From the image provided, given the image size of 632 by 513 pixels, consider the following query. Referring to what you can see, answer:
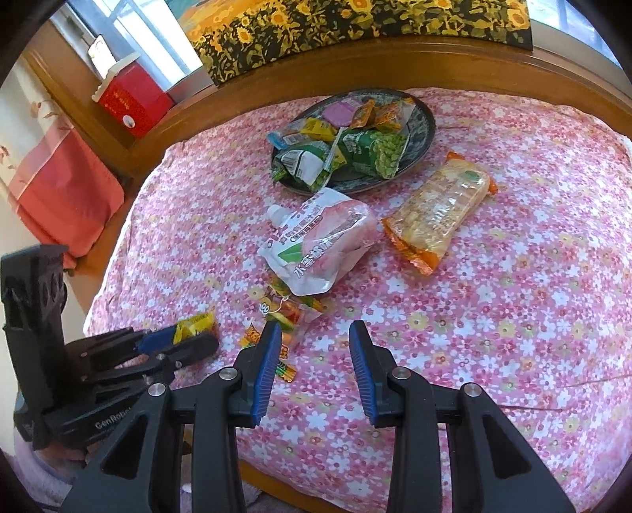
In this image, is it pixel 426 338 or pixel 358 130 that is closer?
pixel 426 338

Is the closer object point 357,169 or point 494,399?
point 494,399

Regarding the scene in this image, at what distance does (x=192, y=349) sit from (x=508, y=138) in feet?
1.089

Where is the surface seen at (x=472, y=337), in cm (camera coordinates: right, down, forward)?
(9.4, 4.4, 12.0)

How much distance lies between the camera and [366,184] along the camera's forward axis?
0.189m

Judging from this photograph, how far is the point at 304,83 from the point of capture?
255 millimetres

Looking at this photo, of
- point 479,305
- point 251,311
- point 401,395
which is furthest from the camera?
point 251,311

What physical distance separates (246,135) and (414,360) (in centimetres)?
33.8

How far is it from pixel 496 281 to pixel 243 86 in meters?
0.387

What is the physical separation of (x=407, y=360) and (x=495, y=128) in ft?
0.777

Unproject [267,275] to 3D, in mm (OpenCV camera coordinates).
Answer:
(-39, 9, 192)

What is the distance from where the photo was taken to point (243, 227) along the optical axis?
226 millimetres

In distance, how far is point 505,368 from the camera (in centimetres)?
10.1

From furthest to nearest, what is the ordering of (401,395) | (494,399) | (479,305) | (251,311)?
(251,311) > (479,305) > (494,399) > (401,395)

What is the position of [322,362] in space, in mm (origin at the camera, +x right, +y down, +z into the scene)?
(4, 61, 144)

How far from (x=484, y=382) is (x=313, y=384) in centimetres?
10.4

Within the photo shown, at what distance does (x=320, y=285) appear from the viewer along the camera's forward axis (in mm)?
140

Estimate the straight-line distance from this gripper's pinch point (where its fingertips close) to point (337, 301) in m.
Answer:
0.036

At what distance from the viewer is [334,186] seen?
8.06 inches

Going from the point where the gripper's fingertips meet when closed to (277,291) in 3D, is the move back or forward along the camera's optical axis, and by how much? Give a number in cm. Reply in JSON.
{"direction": "forward", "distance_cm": 2.7}

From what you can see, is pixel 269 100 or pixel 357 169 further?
pixel 269 100

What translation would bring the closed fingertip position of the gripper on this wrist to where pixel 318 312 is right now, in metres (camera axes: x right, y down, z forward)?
(0.000, -0.007, 0.017)

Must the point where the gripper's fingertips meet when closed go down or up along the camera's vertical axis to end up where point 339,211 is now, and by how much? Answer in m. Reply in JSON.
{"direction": "up", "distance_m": 0.071}

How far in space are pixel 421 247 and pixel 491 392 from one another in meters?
0.100

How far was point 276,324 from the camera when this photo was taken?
4.44 inches

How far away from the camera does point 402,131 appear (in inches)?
6.97

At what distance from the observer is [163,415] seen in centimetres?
5.3
